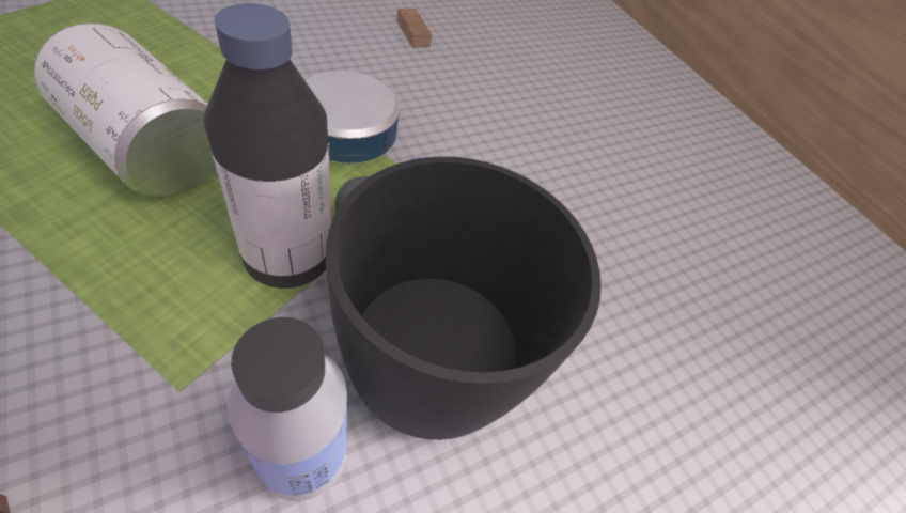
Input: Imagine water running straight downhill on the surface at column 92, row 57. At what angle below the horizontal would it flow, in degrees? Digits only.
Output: 11
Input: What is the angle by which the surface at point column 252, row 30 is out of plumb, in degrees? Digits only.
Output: 90
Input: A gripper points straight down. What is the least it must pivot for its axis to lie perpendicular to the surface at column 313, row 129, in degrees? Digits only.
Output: 63
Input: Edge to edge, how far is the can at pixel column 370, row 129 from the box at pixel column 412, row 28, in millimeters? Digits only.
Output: 117
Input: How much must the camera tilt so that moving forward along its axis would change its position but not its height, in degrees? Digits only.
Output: 52
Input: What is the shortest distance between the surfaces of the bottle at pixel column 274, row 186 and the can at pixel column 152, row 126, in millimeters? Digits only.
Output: 56
